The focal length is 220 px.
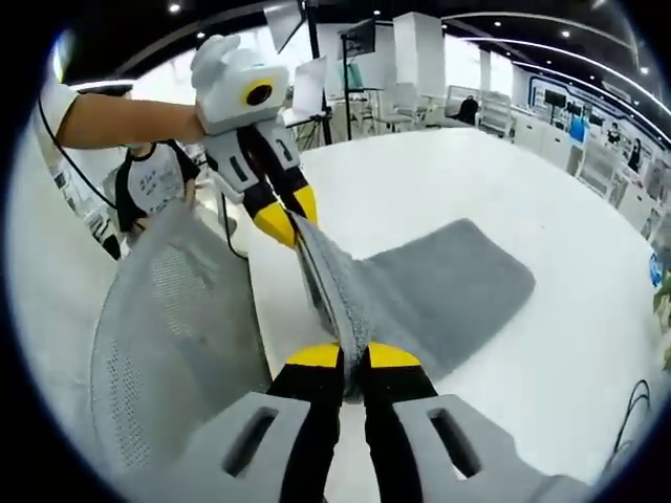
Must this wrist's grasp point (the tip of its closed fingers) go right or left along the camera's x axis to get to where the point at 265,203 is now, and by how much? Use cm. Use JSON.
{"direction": "left", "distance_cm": 7.8}

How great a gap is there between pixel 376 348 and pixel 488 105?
3243 millimetres

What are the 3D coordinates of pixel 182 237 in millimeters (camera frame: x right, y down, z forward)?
(-234, -12, 254)

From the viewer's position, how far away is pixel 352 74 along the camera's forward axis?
5.017 feet

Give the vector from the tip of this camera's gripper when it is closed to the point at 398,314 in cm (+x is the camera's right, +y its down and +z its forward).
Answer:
(5.4, 3.1, 13.4)

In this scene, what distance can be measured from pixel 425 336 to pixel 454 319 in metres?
0.047

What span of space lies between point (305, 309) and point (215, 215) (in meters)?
0.914

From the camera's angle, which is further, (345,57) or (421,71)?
(421,71)

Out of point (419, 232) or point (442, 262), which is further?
point (419, 232)

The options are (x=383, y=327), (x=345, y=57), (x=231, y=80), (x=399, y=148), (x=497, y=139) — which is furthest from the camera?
(x=345, y=57)

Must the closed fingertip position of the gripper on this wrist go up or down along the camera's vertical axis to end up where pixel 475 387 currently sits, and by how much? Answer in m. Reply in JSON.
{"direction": "down", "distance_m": 0.100}

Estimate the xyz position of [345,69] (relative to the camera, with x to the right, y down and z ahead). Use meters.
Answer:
(-0.009, -1.561, 1.510)

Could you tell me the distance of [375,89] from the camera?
64.26 inches

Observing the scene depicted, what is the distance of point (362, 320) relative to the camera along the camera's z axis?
12.0 centimetres

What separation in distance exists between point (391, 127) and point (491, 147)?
8.853 ft

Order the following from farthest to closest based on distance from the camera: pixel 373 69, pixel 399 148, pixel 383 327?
1. pixel 373 69
2. pixel 399 148
3. pixel 383 327

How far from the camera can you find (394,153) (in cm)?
67.7

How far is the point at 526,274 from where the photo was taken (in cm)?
26.9

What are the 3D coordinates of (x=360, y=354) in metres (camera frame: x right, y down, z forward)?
(0.007, 0.055, 0.102)

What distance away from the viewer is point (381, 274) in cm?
31.4

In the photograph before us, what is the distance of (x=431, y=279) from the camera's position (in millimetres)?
295

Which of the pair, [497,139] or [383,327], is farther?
[497,139]

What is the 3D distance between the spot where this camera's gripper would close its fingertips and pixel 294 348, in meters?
0.153

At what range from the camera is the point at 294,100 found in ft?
3.064

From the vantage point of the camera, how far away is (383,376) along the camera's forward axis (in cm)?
7.4

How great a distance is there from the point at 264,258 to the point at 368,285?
18.5 cm

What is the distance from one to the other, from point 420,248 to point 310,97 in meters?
0.819
